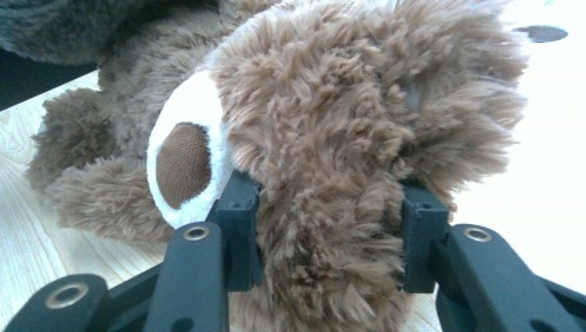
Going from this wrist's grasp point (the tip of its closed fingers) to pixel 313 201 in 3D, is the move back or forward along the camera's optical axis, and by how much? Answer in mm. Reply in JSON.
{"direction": "back", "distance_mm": 35}

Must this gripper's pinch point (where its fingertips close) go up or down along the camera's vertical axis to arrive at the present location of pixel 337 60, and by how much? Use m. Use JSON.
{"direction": "up", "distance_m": 0.034}

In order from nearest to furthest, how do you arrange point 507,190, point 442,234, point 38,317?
point 38,317 < point 442,234 < point 507,190

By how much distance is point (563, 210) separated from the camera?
149 mm

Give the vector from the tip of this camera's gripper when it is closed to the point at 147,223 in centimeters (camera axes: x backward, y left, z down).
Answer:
(-5.3, 8.9, 2.5)

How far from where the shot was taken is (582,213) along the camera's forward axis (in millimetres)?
146

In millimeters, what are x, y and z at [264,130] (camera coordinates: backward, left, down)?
(-82, 8, -10)

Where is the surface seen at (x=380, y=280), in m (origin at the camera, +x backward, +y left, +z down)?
(-0.077, -0.023, 0.029)

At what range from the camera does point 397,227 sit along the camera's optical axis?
0.078m

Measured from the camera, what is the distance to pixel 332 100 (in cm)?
7.8

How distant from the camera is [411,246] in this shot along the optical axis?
73 millimetres

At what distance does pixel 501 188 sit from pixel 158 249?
0.664ft

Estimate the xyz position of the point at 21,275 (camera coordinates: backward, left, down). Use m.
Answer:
(-0.189, 0.171, 0.070)

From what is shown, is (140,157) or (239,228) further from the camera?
(140,157)

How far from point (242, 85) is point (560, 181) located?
18.0cm

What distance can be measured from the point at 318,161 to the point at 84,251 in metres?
0.192

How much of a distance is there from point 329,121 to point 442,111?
2.8cm

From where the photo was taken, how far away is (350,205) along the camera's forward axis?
7.8cm

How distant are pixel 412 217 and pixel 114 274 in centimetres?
17.6

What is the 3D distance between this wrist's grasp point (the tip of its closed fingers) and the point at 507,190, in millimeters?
122

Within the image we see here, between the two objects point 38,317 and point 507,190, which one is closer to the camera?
point 38,317

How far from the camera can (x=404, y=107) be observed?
0.076 metres

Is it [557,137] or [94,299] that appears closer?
[94,299]

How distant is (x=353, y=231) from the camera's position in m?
0.078

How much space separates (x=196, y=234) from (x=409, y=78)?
2.56 inches

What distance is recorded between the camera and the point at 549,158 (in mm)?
175

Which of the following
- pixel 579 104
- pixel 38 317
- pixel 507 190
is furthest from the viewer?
pixel 579 104
